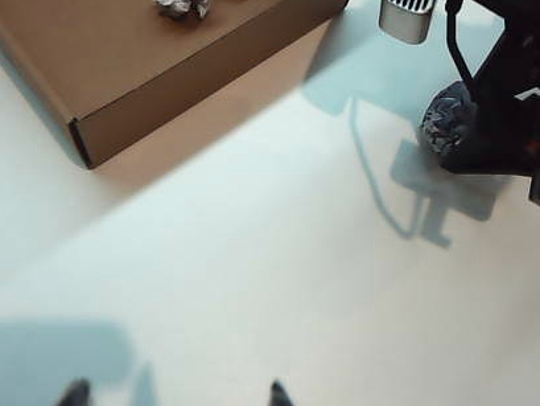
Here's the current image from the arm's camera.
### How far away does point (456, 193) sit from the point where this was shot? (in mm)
371 mm

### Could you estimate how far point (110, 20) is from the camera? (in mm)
377 mm

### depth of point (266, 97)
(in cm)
37.6 cm

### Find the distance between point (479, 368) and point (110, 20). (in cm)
30.2 cm

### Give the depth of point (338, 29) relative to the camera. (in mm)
398 mm

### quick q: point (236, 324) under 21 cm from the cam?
no

